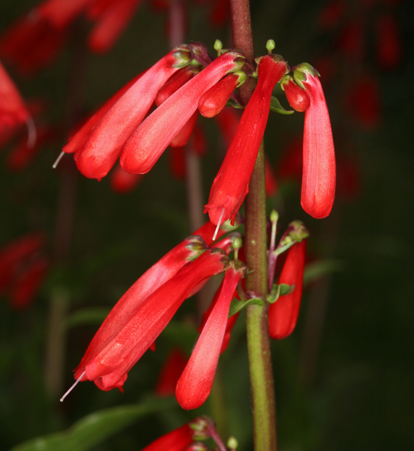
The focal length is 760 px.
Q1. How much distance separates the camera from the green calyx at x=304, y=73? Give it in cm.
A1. 12

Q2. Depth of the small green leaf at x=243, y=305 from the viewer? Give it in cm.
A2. 12

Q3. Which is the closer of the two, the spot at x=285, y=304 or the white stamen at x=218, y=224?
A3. white stamen at x=218, y=224

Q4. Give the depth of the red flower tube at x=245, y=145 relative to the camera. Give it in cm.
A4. 12

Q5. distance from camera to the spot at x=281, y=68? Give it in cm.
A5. 12

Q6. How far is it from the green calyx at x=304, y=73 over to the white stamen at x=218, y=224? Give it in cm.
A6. 3

